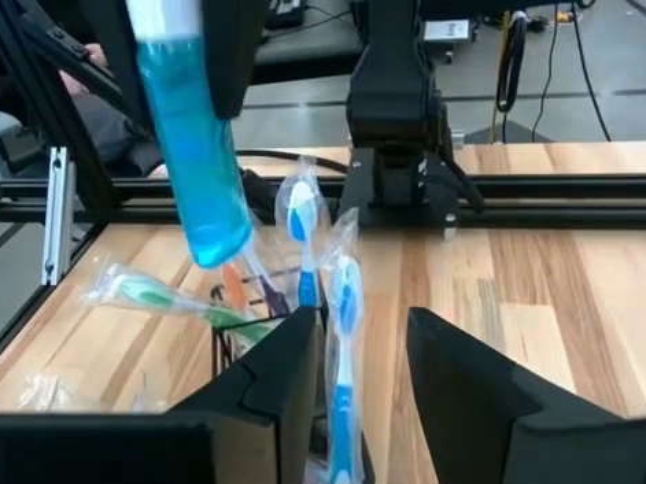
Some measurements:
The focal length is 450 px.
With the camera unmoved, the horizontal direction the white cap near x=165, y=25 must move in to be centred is right.
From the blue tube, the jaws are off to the right as seen in the photo.
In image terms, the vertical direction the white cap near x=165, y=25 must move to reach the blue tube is down.
